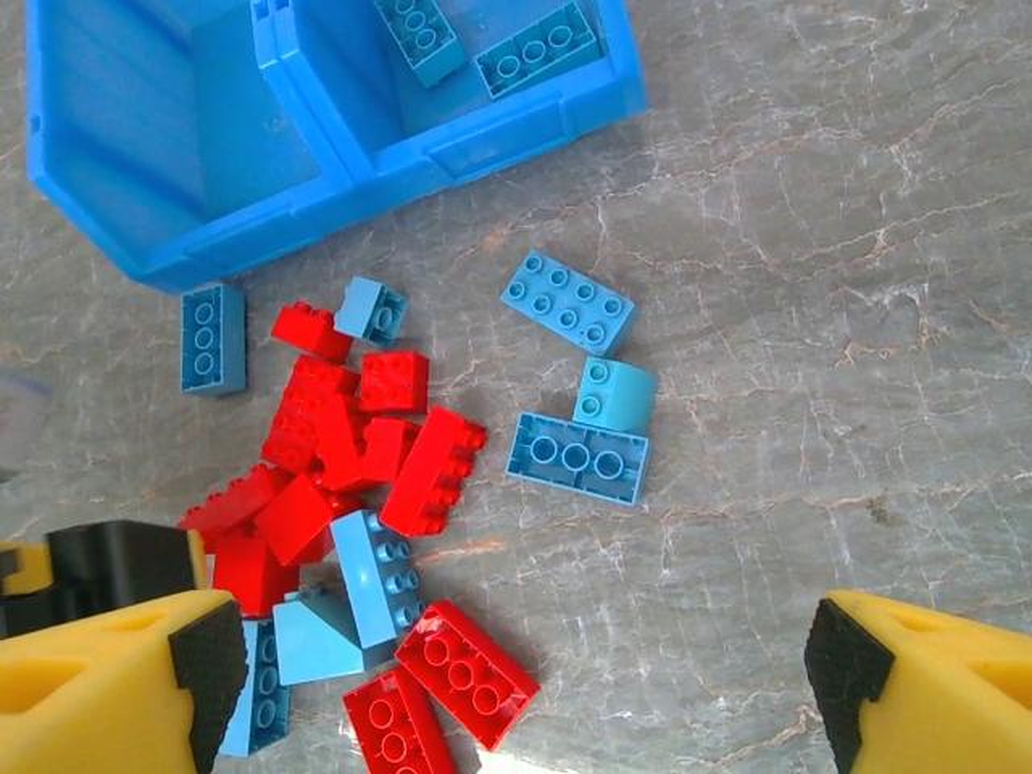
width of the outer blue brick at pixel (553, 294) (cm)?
For the outer blue brick at pixel (553, 294), the width is 3.0 cm.
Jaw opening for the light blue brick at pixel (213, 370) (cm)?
The real-world width of the light blue brick at pixel (213, 370) is close to 3.7 cm.
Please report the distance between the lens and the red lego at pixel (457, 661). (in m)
The distance between the lens and the red lego at pixel (457, 661) is 0.295 m.
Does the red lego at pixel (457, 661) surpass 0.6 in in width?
Yes
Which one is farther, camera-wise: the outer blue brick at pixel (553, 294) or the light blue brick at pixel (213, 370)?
Of the pair the outer blue brick at pixel (553, 294) and the light blue brick at pixel (213, 370), the one farther out is the light blue brick.
